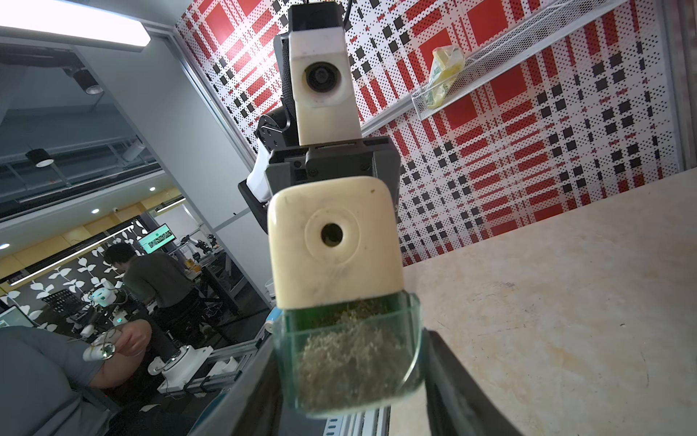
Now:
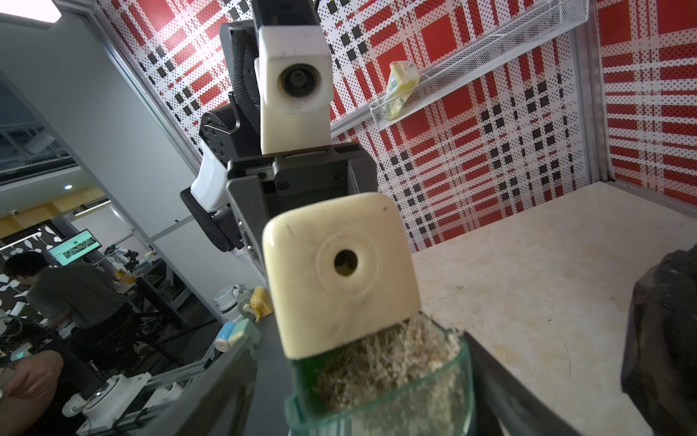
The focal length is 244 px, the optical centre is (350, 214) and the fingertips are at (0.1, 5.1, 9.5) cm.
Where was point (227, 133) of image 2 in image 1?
[280, 132]
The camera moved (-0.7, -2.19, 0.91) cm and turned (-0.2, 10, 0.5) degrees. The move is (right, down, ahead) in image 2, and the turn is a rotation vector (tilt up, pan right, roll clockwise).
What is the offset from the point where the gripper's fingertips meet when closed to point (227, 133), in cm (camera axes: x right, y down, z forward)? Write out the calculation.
Same point in image 1: (280, 132)
Lens distortion: small, but non-square pixels can throw off triangulation
Estimated depth: about 26.5 cm
Right of the camera: about -13.4 cm
Down from the camera: about -8.2 cm
From the fingertips = (right, down, depth) - fingertips = (-13.4, -8.2, 26.5) - (0.1, 5.1, 9.5) = (-13.5, -13.3, 17.0) cm
Between the fingers? no
